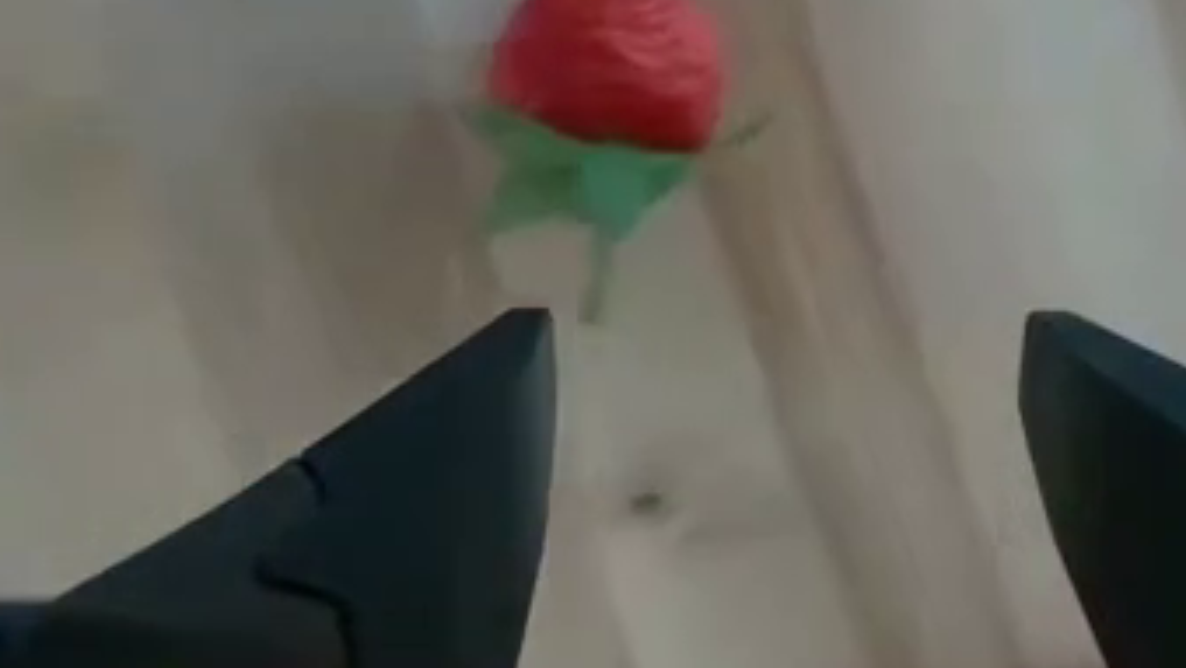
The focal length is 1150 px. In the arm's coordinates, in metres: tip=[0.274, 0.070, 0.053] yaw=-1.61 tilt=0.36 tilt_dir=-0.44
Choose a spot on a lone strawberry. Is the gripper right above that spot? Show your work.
Lone strawberry: pixel (613, 54)
Going straight down, the gripper lands at: (722, 280)
Error right in the picture ≈ -0.018 m
Error up in the picture ≈ 0.031 m
Picture right, in the arm's axes = (cos(yaw), sin(yaw)) = (cos(-1.61), sin(-1.61)) = (-0.039, -0.999)
Picture up, in the arm's axes = (-sin(yaw), cos(yaw)) = (0.999, -0.039)
Move = error right × picture right + error up × picture up = -0.018 × (-0.039, -0.999) + 0.031 × (0.999, -0.039) = (0.032, 0.017) m
Target = tip + move = (0.274, 0.070) + (0.032, 0.017) = (0.306, 0.087) m
Length of the move = √(0.032² + 0.017²) = 0.036 m
Lined up (within 0.02 m)? 0.036 ≥ 0.02, so no
